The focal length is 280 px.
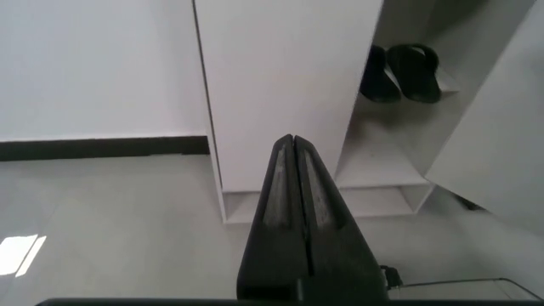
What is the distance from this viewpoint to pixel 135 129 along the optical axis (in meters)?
0.82

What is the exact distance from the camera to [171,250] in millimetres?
677

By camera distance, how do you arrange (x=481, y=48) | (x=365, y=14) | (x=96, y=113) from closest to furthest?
(x=365, y=14) < (x=481, y=48) < (x=96, y=113)

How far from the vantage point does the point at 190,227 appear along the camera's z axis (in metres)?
0.72

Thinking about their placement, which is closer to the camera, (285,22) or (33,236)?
(285,22)

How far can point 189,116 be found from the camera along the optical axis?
2.663ft

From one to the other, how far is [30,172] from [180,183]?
44.5cm

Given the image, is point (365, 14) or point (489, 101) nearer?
point (365, 14)

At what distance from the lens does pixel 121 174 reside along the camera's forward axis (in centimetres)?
81.9

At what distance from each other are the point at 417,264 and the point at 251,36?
2.197ft

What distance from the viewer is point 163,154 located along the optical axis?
0.88 meters

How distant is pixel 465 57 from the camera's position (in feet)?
1.91

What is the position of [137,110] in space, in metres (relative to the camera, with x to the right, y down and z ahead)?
(-0.378, -0.135, 0.780)

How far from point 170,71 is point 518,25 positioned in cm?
73.3

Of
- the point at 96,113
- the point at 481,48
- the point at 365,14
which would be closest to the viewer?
the point at 365,14

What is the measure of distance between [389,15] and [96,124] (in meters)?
0.85

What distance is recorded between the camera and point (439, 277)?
26.78 inches

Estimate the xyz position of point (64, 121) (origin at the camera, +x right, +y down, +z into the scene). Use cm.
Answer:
(-59.1, -10.2, 78.1)

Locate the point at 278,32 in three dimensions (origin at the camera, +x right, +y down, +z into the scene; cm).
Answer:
(1.3, -20.3, 44.7)

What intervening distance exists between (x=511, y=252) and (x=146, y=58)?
1.10 metres

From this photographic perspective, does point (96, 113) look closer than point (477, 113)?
No

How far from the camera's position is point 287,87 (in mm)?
519

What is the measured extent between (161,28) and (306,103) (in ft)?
1.28
